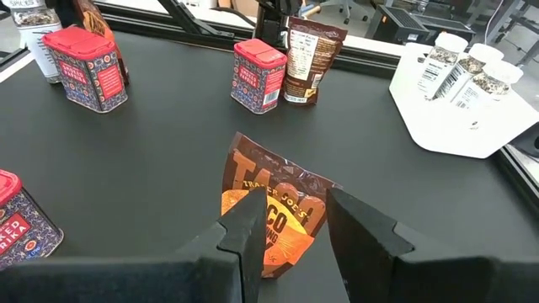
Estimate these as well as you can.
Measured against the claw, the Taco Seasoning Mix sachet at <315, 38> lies right.
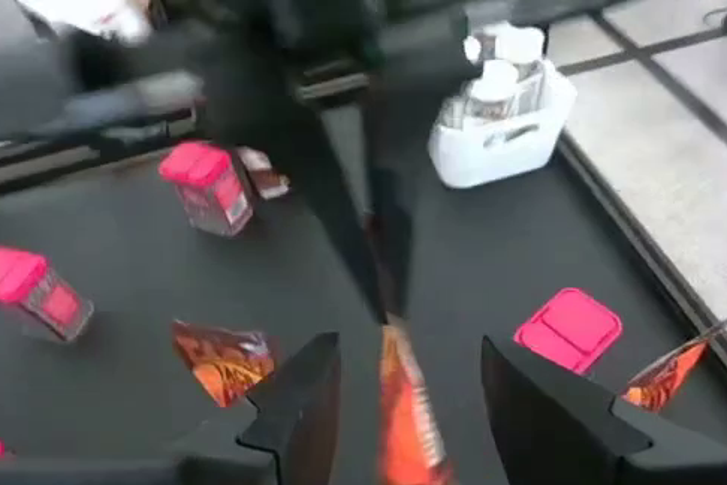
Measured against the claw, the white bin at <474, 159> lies right.
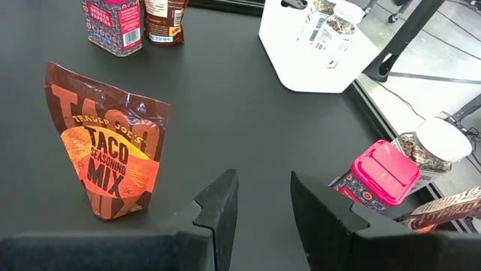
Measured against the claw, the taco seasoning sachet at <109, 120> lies left.
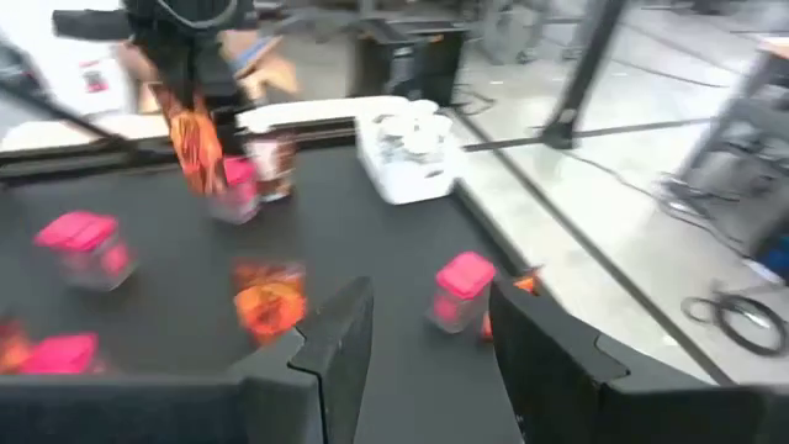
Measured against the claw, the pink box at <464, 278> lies right.
